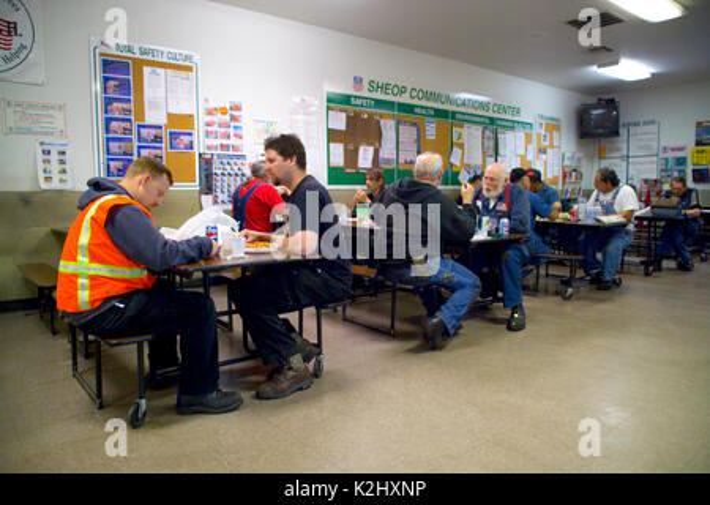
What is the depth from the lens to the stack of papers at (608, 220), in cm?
513.3
